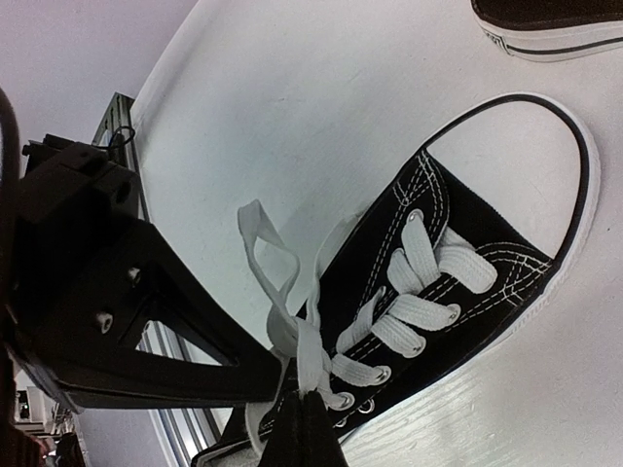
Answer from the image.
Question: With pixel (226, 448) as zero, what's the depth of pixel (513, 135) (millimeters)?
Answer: About -56mm

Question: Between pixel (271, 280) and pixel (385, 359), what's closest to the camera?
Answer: Pixel (385, 359)

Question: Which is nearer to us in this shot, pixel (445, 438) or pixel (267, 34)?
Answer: Pixel (445, 438)

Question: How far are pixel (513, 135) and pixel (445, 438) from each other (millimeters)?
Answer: About 142mm

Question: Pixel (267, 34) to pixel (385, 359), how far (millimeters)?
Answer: About 295mm

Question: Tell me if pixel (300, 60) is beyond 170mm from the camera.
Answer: Yes

